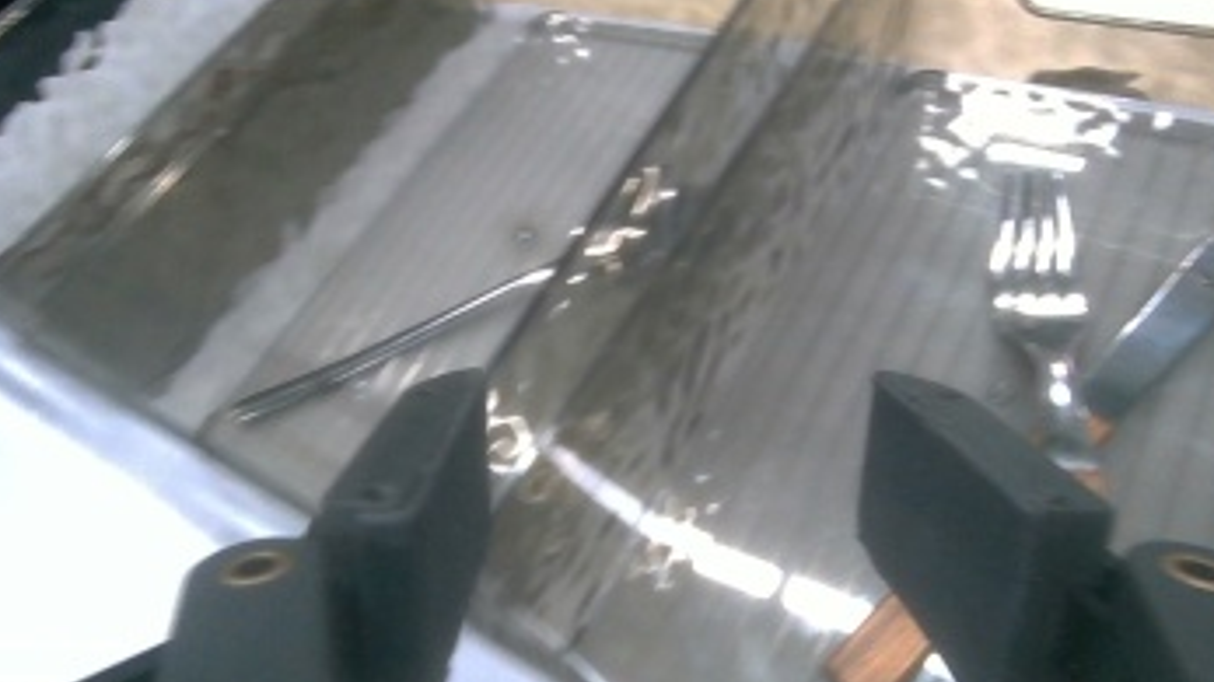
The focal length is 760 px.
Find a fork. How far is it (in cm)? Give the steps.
Position in the image: (1037, 299)
Opposite edges: (1003, 334), (1083, 328)
Span in the image = √((1083 − 1003)² + (334 − 328)²) = 80 px
True span ≈ 2.3 cm
Distance = focal length × true span ÷ span in the image = 760 × 2.3 ÷ 80 = 21.8 cm
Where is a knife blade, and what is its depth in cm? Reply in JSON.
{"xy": [1194, 299], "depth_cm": 22.1}
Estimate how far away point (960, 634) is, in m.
0.080
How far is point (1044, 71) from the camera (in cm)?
27.2
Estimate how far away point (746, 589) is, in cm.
20.7
